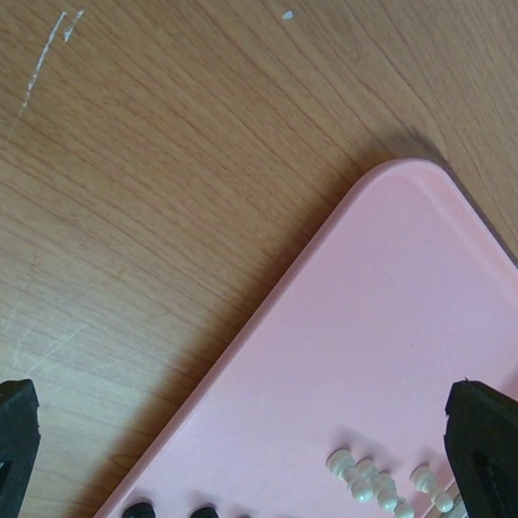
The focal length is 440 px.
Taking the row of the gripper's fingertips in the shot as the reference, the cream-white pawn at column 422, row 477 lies below it.
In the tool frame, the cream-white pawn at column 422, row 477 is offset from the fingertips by 12 centimeters right, 19 centimeters down and 13 centimeters forward.
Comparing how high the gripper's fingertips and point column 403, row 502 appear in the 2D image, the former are higher.
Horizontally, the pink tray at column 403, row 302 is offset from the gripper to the right.
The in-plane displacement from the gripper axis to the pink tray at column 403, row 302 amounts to 8 centimeters right and 5 centimeters down.
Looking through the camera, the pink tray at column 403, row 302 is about 23 centimeters away.
